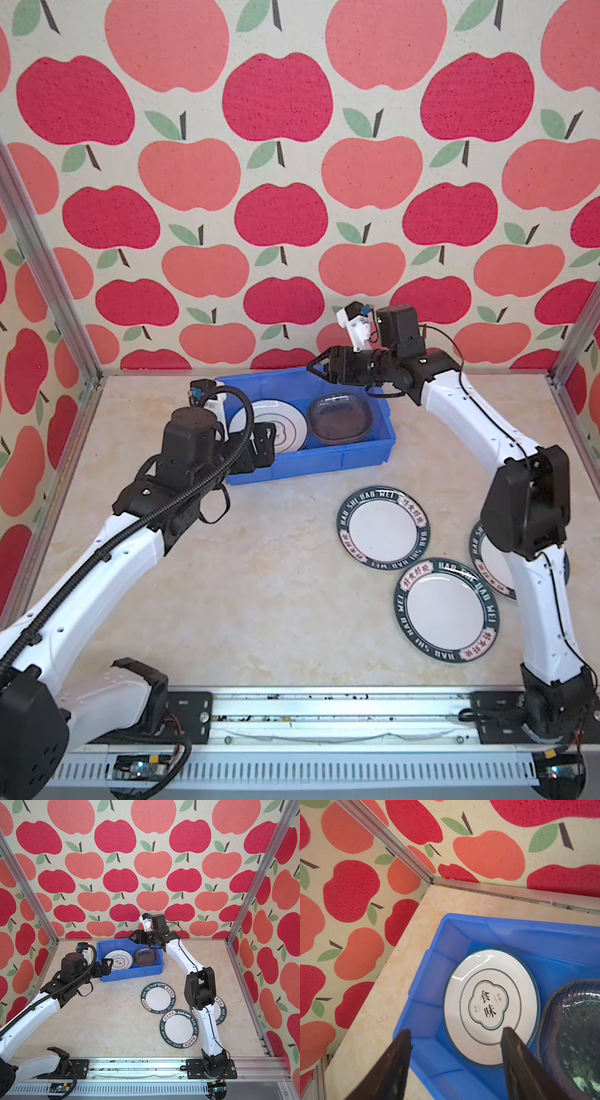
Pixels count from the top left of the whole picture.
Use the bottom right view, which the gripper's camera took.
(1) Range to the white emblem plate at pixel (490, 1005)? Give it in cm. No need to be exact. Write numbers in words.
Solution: thirty centimetres
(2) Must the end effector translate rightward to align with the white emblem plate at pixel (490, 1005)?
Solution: yep
